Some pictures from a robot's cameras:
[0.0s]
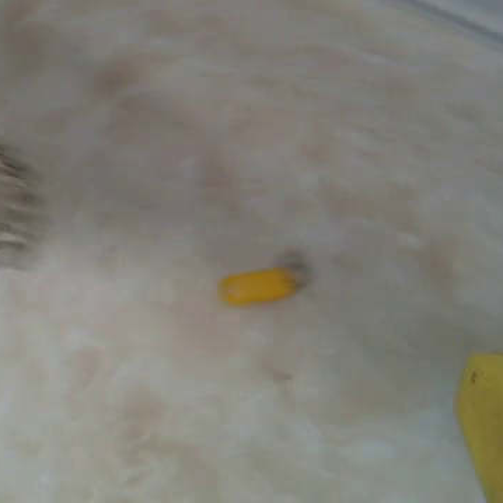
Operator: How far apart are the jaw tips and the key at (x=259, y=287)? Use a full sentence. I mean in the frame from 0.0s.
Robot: Distance from the claw tips to the key at (x=259, y=287) is estimated at 0.260 m.
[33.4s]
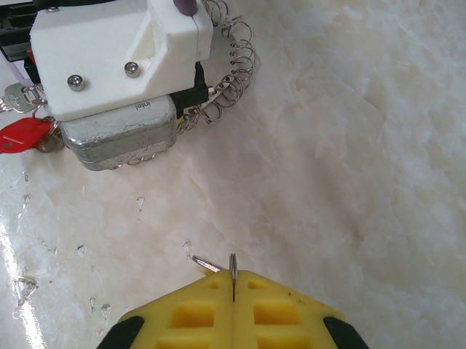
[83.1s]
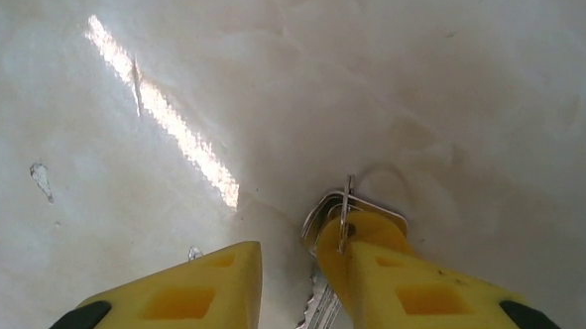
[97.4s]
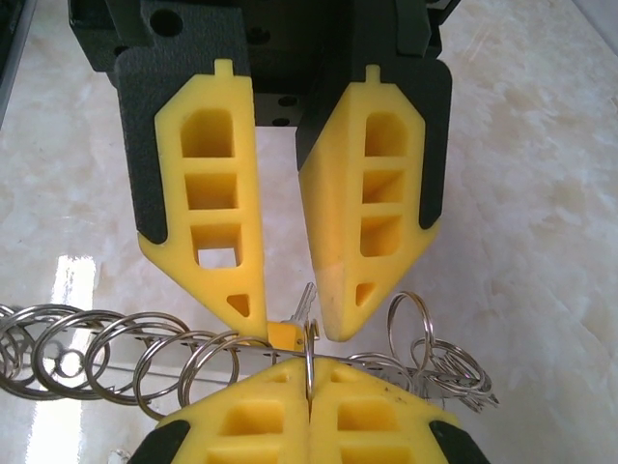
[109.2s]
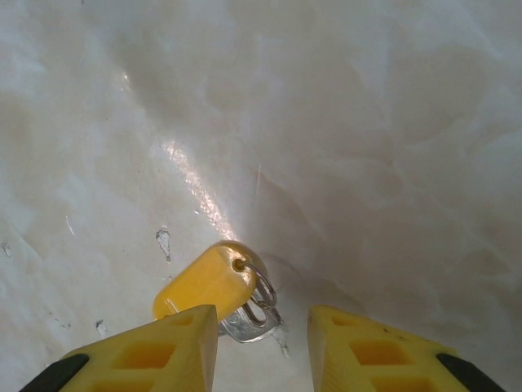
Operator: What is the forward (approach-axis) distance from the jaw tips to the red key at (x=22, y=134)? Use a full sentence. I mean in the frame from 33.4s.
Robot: Looking down the gripper's axis, the fingertips are behind the red key at (x=22, y=134) by 0.124 m.
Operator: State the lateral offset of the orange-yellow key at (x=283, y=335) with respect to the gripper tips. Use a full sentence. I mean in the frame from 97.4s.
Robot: To be in line with the orange-yellow key at (x=283, y=335), the fingertips should slide 0.017 m left.
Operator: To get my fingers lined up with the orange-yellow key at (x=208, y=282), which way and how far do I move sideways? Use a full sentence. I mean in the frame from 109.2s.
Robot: The TCP must translate sideways to align with the orange-yellow key at (x=208, y=282), by 0.018 m left.
